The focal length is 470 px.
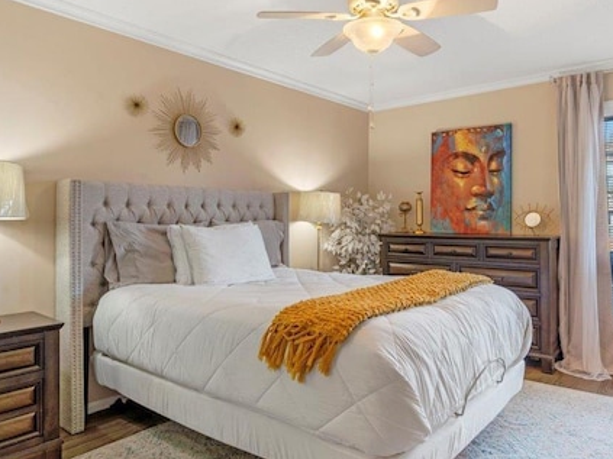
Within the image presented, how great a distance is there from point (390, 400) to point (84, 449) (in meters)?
1.92

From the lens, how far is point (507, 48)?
3644 millimetres

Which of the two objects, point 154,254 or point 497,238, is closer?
point 154,254

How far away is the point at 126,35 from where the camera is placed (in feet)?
11.0

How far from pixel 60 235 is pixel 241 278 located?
1165 millimetres

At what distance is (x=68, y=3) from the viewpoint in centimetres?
299

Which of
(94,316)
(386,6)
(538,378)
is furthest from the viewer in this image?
(538,378)

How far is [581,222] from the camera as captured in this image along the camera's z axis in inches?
154

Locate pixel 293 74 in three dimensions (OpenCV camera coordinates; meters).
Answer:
(-0.12, -1.46, 4.41)

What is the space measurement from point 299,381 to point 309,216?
8.63 feet

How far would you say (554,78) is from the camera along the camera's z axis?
419cm

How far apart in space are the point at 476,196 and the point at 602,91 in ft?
4.66

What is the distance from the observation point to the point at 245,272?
333cm

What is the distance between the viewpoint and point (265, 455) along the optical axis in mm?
2130

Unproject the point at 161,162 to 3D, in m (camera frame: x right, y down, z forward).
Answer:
(-1.10, -0.51, 3.62)

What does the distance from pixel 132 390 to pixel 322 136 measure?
10.4 feet

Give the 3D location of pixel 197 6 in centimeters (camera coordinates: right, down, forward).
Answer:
(-69, -143, 300)

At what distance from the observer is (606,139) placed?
406cm

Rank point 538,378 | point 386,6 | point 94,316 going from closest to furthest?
1. point 386,6
2. point 94,316
3. point 538,378

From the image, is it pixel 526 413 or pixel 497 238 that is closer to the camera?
pixel 526 413

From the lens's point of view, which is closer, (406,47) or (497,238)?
(406,47)

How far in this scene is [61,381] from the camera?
2966 mm

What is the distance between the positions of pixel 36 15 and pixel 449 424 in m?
3.27
